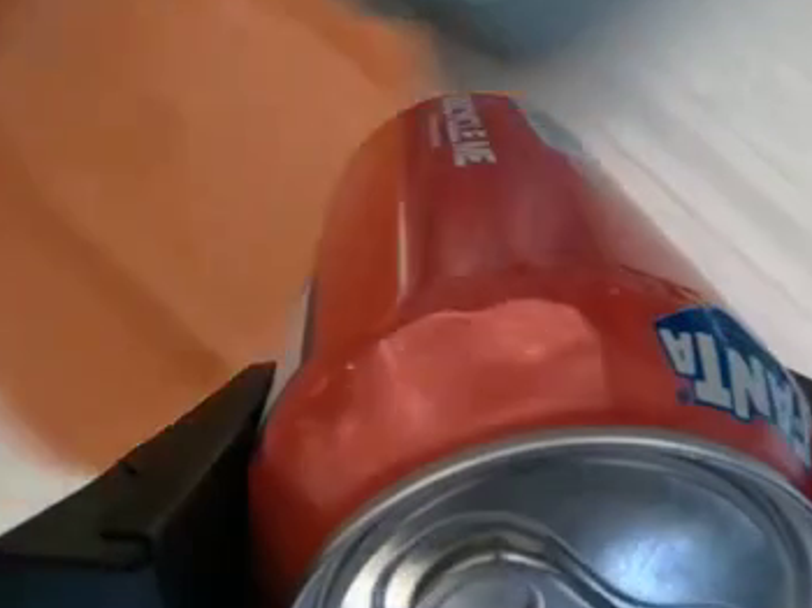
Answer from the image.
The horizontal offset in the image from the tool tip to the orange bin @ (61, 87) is 216 millimeters to the left.
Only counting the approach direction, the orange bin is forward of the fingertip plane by 292 millimeters.
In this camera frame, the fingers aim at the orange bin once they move up.
